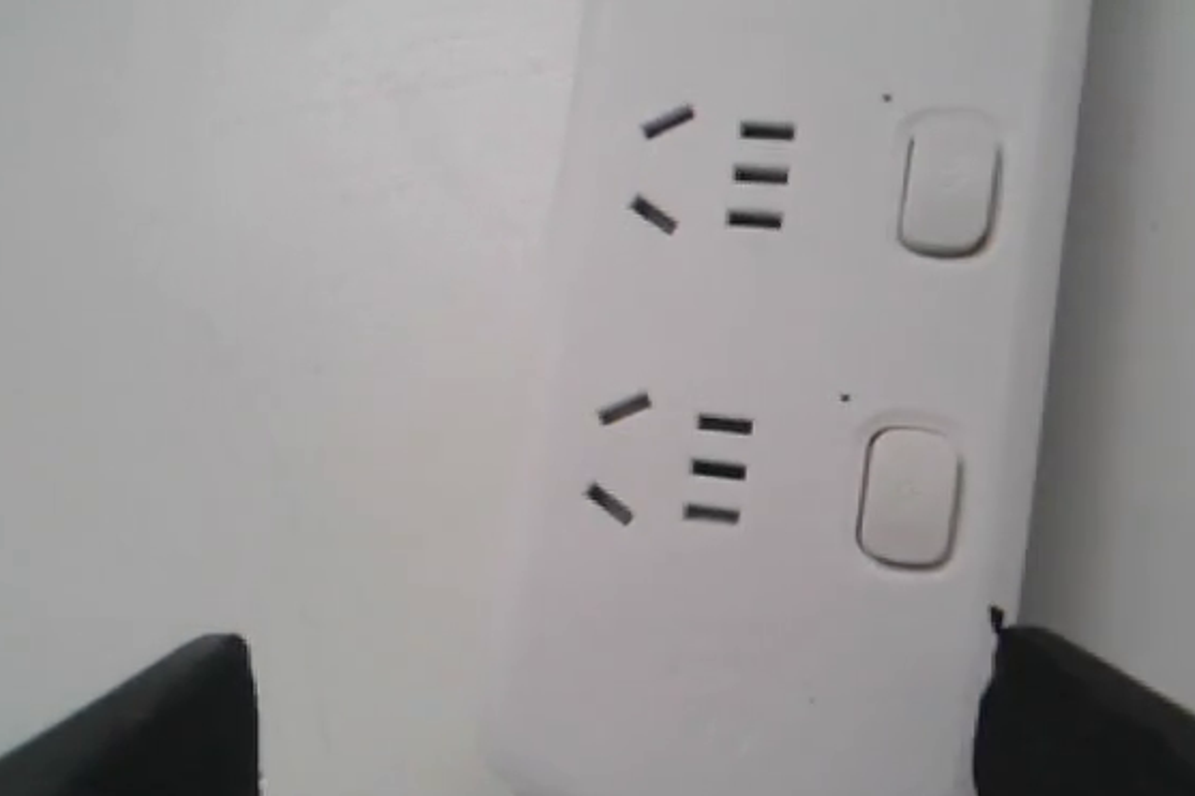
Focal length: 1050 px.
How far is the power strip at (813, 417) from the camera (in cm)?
13.8
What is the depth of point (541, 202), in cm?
18.3
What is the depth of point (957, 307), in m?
0.137
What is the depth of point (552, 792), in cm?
13.8
